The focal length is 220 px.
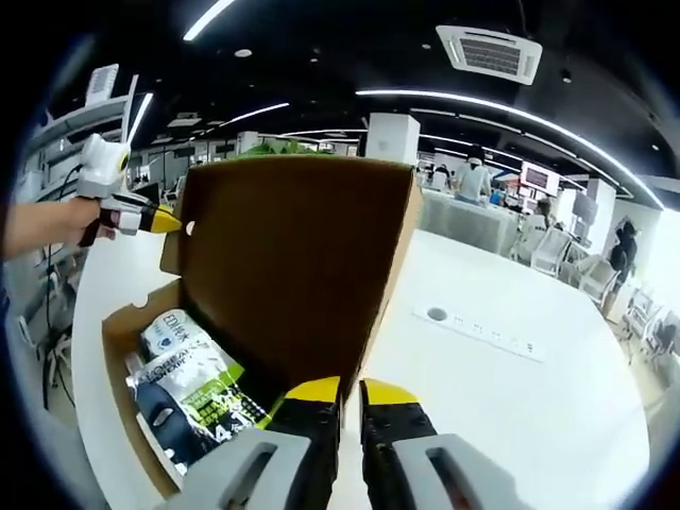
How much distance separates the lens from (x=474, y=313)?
0.41 metres

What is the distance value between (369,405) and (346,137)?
21.743 ft

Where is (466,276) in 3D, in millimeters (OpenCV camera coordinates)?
(329, 12, 570)

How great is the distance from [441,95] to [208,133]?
6.22 m

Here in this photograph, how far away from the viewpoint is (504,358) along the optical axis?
29.5 centimetres

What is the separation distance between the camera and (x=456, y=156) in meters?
5.32

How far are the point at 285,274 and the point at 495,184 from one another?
657.8cm

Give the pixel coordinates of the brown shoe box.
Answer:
[118,324]

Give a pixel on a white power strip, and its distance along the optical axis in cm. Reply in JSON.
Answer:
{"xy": [478, 327], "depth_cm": 36.9}

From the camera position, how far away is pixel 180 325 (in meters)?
0.21

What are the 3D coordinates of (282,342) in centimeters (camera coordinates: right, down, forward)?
(-5.4, 5.6, 16.7)

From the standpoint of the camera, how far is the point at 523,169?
219.7 centimetres

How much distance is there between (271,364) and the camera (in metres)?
0.18

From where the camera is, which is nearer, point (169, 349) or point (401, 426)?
point (401, 426)

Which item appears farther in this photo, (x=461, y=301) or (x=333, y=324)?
(x=461, y=301)

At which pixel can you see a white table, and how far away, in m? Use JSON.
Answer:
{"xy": [499, 393], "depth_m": 0.233}

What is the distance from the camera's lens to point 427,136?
17.372 ft

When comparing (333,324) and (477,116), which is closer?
(333,324)

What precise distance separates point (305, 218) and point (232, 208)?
0.10m

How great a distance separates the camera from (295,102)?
13.295ft
